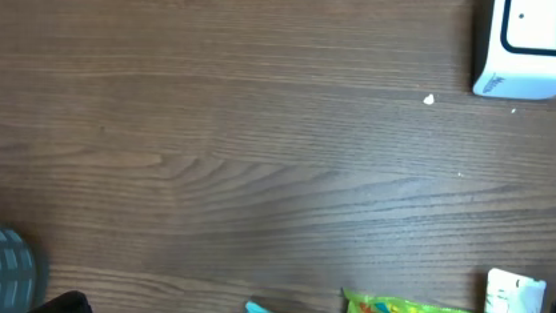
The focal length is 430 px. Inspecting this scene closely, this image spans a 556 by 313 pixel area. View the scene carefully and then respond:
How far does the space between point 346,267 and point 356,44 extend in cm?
23.9

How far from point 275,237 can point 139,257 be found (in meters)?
0.14

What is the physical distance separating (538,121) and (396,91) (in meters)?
0.15

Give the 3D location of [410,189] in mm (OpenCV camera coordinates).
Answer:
(137, 35, 439)

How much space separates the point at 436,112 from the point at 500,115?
0.07m

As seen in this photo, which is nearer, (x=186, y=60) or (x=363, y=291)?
(x=363, y=291)

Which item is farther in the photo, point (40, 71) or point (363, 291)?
point (40, 71)

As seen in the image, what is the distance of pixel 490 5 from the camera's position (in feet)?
1.33

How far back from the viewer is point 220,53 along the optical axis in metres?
0.49

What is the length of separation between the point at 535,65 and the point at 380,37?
160 millimetres

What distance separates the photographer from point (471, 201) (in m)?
0.43

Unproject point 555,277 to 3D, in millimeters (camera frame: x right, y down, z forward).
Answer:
(279, 122, 409)

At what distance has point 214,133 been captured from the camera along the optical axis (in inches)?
18.53

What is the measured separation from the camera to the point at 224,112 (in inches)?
18.65

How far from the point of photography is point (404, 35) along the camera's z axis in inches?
18.46

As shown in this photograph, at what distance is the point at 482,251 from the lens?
421 millimetres

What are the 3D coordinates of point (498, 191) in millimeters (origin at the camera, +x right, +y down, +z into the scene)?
(228, 36, 429)

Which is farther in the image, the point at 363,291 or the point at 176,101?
the point at 176,101

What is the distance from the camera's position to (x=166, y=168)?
46.9 cm

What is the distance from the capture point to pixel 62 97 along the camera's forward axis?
1.625 ft

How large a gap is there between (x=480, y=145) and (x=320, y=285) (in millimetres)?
221
